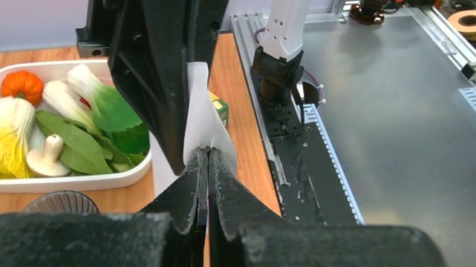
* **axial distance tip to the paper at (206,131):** 1 centimeter.
